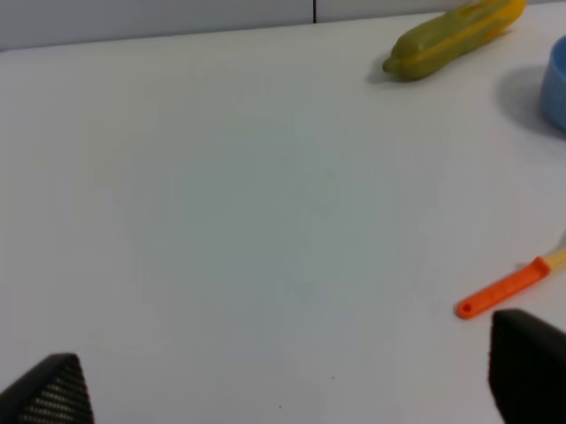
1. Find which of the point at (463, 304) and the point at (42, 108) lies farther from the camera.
The point at (42, 108)
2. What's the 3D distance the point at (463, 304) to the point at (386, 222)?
3.8in
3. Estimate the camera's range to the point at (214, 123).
22.5in
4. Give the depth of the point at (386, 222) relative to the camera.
18.5in
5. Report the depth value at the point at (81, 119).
23.2in
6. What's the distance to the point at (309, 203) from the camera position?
19.2in
